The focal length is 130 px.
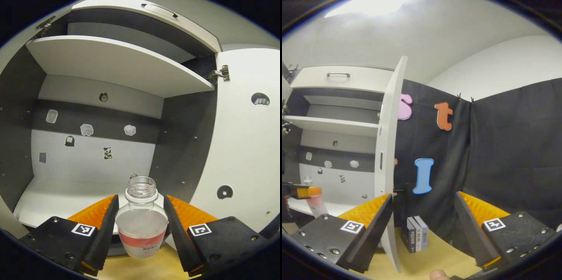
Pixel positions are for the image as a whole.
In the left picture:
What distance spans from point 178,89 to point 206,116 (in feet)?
0.47

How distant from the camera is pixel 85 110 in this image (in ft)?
1.23

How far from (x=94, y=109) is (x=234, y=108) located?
1.322ft

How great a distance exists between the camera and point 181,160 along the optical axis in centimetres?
34.9

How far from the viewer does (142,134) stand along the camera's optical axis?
46.4cm

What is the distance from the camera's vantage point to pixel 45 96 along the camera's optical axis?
308mm

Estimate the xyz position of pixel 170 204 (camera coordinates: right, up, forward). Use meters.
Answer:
(0.032, -0.079, 0.114)

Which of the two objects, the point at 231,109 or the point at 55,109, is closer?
the point at 231,109

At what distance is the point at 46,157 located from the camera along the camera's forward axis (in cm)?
34.5

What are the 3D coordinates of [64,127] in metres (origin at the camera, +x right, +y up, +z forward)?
(-0.253, 0.049, 0.358)

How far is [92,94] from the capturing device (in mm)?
374

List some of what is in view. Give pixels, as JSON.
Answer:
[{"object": "red label", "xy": [141, 241]}]

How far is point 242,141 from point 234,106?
94 millimetres

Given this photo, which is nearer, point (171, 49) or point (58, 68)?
point (58, 68)

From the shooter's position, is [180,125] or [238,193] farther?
[180,125]

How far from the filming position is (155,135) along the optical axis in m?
0.48

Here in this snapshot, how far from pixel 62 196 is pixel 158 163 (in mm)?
360

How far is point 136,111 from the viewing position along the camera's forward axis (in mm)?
442
